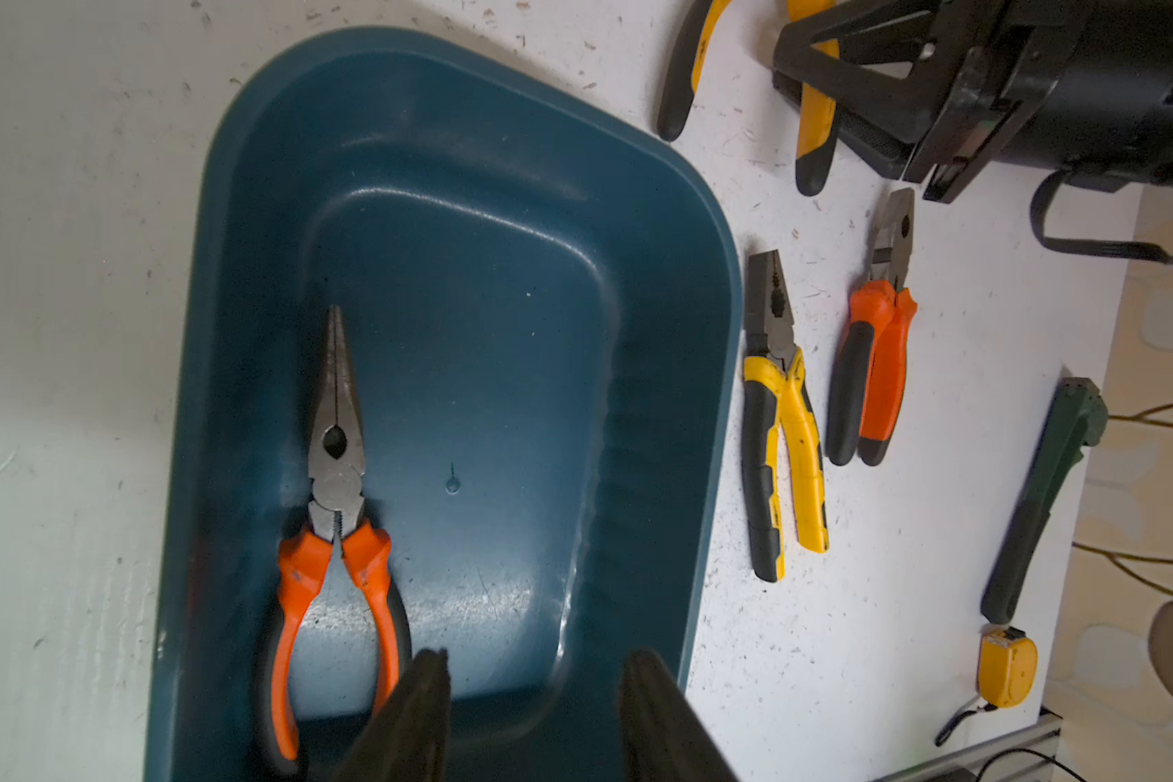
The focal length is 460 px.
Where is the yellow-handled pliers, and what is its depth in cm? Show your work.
Pixel: (776, 406)
Edges: (743, 419), (813, 412)
Apparent size = √((813 − 743)² + (419 − 412)²) = 70 px
Real size ≈ 4.2 cm
Distance = focal length × real size ÷ apparent size = 460 × 4.2 ÷ 70 = 27.6 cm
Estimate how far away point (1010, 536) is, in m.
0.409
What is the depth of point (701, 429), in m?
0.175
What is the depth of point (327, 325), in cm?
16.1
